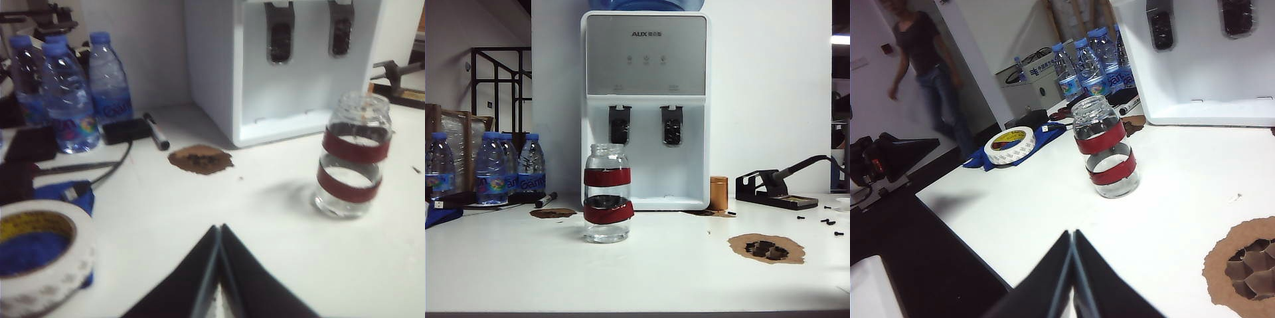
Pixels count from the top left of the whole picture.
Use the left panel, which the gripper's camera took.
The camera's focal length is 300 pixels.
d(the bottle near (352, 156), the marker near (156, 130)): 34.3 centimeters
viewer distance to the bottle near (352, 156): 29.4 centimeters
nearest to cam (the marker near (156, 130)|the spot at pixel (74, 187)): The spot at pixel (74, 187)
further back: the spot at pixel (33, 90) or the spot at pixel (18, 265): The spot at pixel (33, 90)
distance camera to the spot at pixel (108, 152): 50.2 centimeters
the spot at pixel (317, 250) z-depth: 31.6 centimeters
distance from camera to the spot at pixel (82, 96): 48.0 centimeters
